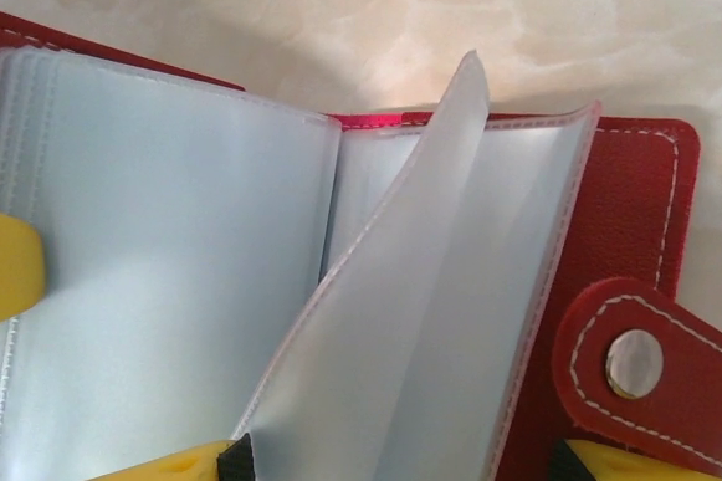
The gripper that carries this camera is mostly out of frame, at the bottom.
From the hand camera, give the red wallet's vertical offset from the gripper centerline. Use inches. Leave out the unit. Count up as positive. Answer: +1.6
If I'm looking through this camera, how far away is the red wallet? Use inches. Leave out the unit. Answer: 2.7
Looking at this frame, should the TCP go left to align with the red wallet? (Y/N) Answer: N
